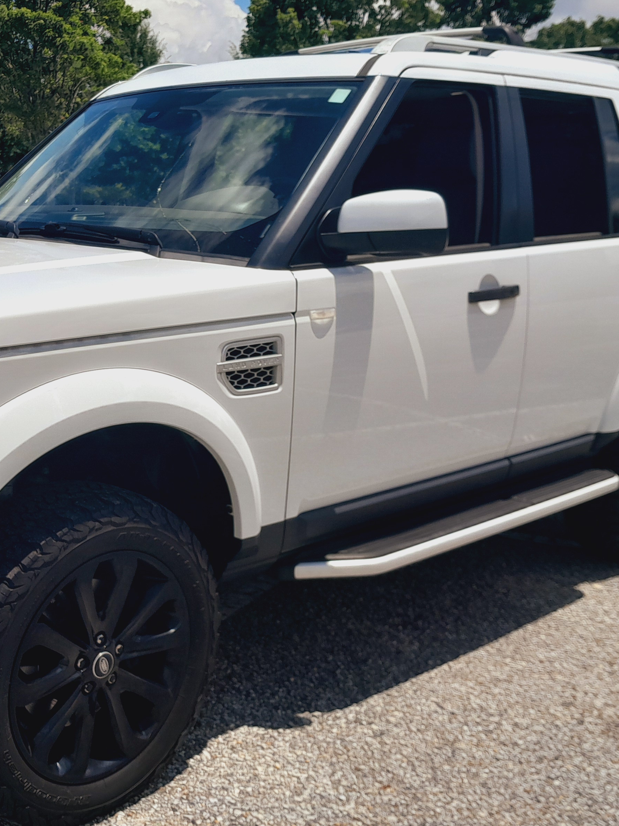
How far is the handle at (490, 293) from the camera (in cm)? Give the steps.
Opposite edges: (467, 297), (519, 291)
Physical size ~ 16.7 cm
Size in pixels = sqrt((519 - 467)**2 + (297 - 291)**2) = 52 px
Focal length ~ 1110 px
Distance = focal length * physical size / size in pixels = 1110 * 16.7 / 52 = 356.5 cm
